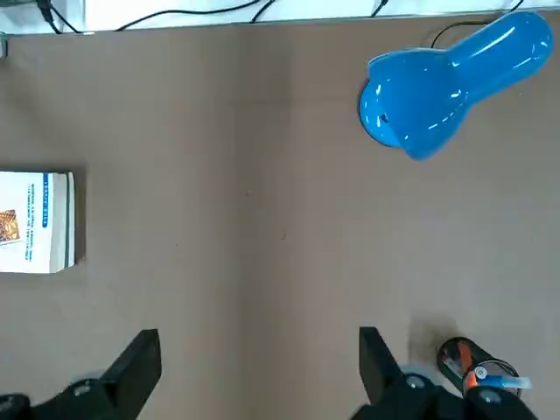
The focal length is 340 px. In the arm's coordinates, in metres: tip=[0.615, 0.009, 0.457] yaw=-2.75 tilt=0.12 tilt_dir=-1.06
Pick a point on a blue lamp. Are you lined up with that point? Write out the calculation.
Blue lamp: at (421, 91)
Where the gripper would land: (281, 242)
Error right in the image ~ 0.125 m
Error up in the image ~ 0.155 m
Image right, in the arm's axes = (cos(yaw), sin(yaw)) = (cos(-2.75), sin(-2.75)) = (-0.924, -0.382)
Image up, in the arm's axes = (-sin(yaw), cos(yaw)) = (0.382, -0.924)
Move = error right * image right + error up * image up = 0.125 * (-0.924, -0.382) + 0.155 * (0.382, -0.924) = (-0.056, -0.191) m
Goal = tip + move = (0.615, 0.009) + (-0.056, -0.191) = (0.559, -0.182) m
Distance to move = sqrt((-0.056)**2 + (-0.191)**2) = 0.199 m
Lined up (within 0.02 m)? 0.199 >= 0.02, so no
